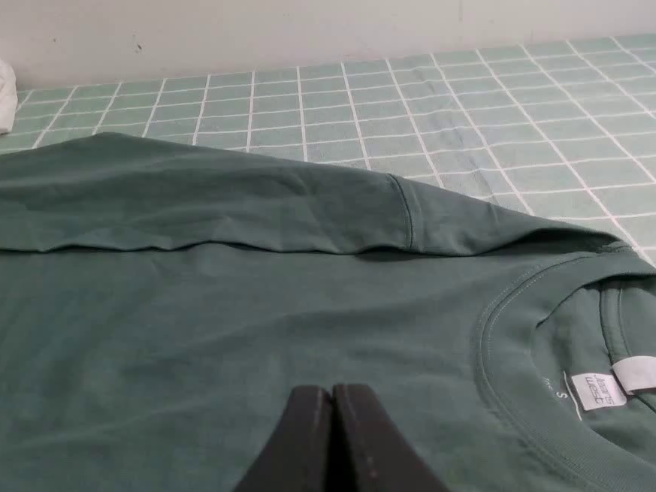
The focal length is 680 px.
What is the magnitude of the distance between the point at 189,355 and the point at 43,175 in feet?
0.82

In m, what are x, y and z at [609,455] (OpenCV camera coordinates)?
(0.116, 0.087, 0.284)

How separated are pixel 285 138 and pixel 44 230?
0.706 ft

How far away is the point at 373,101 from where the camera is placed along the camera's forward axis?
0.65 m

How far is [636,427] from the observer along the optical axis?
297 mm

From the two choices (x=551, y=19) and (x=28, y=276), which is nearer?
(x=28, y=276)

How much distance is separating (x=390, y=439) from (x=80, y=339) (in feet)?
1.03

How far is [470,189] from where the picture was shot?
0.49m

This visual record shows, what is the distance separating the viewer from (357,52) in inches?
29.23

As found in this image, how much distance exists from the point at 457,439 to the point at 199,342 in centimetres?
14.6

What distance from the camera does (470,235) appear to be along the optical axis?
0.42 meters

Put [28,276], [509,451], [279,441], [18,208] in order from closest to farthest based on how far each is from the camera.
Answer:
[279,441] < [509,451] < [28,276] < [18,208]

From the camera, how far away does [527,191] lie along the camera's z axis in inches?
18.91

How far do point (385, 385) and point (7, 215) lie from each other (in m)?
0.31

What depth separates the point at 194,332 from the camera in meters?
0.37

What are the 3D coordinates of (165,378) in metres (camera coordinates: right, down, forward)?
(-0.082, 0.067, 0.343)

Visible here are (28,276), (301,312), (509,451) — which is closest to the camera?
(509,451)

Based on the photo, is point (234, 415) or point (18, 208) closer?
point (234, 415)

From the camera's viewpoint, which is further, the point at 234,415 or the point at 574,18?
the point at 574,18

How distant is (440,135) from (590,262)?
211 millimetres

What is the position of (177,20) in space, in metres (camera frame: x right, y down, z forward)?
(-0.157, -0.235, 0.713)

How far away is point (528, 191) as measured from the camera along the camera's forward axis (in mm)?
482

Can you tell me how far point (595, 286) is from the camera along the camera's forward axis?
383 mm
